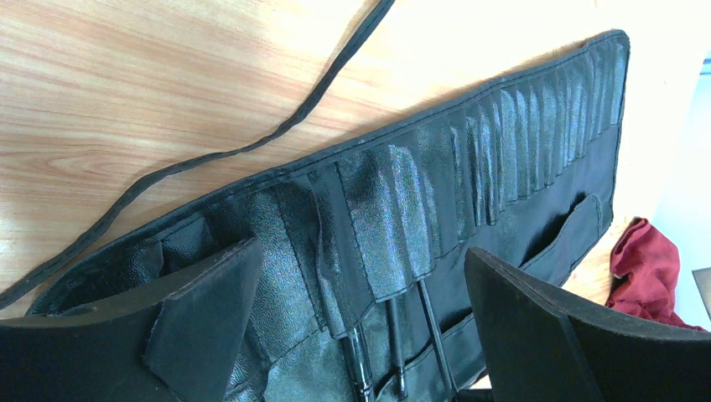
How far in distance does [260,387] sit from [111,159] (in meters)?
0.114

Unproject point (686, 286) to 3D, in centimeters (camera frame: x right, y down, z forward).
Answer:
(53.6, 13.4, 59.0)

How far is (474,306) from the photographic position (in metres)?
0.134

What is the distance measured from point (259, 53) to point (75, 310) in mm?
100

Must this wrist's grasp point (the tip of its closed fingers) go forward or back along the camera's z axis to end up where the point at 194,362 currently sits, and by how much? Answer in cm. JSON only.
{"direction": "back", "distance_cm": 5.6}

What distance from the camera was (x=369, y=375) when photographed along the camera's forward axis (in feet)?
0.691

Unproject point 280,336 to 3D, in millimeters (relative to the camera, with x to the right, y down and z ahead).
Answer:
(-37, 60, 166)

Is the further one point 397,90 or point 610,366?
point 397,90

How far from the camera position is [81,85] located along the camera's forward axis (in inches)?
4.05

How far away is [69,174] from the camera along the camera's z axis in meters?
0.106

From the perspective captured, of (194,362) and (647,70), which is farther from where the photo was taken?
(647,70)

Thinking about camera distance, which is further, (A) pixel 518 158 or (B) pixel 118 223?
(A) pixel 518 158

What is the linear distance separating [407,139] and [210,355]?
0.418 feet

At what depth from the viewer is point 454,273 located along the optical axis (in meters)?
0.242

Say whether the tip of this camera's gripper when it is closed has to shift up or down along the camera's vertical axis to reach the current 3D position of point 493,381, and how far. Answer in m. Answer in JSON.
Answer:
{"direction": "down", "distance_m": 0.038}

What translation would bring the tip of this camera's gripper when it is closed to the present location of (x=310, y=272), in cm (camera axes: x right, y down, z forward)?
(-2.3, 1.2, 1.6)

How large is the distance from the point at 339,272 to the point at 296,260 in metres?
0.023

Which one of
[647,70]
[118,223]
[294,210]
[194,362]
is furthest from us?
[647,70]

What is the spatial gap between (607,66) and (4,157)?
1.285ft

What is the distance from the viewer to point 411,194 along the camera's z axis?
19.0cm

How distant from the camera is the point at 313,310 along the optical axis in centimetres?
17.3

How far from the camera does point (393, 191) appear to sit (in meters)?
0.182

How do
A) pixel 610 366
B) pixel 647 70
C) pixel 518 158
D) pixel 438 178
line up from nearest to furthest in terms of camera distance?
pixel 610 366 → pixel 438 178 → pixel 518 158 → pixel 647 70

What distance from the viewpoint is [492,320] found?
116 mm

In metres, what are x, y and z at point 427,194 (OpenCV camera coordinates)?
(0.036, -0.006, 0.199)

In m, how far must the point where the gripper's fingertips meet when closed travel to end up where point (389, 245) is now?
0.042

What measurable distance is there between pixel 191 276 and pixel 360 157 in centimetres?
9.3
